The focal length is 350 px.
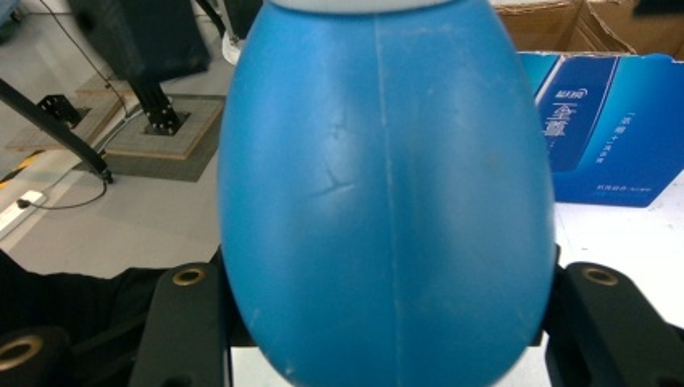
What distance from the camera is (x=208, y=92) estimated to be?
1.85 metres

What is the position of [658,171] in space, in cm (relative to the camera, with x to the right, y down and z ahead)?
(28.8, -1.9, 31.6)

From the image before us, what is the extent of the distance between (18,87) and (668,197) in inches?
119.27

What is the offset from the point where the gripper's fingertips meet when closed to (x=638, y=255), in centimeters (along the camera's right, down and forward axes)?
(26.2, 5.1, 20.6)

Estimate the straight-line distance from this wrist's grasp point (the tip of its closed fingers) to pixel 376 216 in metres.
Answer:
0.06

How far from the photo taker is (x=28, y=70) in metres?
2.32

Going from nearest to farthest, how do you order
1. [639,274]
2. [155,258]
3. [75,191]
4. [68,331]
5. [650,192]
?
[639,274] < [650,192] < [68,331] < [155,258] < [75,191]

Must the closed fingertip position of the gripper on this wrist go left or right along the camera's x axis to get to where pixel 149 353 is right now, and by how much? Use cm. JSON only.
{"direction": "left", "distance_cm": 3.8}

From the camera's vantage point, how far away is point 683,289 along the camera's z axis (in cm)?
29.5

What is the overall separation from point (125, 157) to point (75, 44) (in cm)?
171.6

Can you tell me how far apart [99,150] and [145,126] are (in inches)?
8.79

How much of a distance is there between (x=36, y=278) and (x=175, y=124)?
133.2 centimetres

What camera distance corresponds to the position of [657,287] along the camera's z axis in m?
0.30

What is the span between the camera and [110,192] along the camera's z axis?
1410 mm

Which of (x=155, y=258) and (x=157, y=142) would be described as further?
(x=157, y=142)

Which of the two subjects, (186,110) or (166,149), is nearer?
(166,149)

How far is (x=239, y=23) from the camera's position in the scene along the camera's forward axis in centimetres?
190.8

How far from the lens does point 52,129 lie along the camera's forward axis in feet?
4.03

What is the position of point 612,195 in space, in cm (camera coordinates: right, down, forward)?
(27.0, 0.3, 34.6)

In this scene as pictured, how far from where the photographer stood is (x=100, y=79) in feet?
6.67

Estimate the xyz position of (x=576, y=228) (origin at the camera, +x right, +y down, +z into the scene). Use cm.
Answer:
(23.2, 3.5, 34.3)

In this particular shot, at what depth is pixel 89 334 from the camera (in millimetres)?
392

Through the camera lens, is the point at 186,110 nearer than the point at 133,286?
No

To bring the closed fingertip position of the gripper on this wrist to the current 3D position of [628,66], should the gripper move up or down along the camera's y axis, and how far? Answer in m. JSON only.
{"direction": "up", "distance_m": 0.097}

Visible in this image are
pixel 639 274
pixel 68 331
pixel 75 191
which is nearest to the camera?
pixel 639 274

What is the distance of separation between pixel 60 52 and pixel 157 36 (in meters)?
3.25

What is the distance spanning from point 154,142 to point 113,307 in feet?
4.32
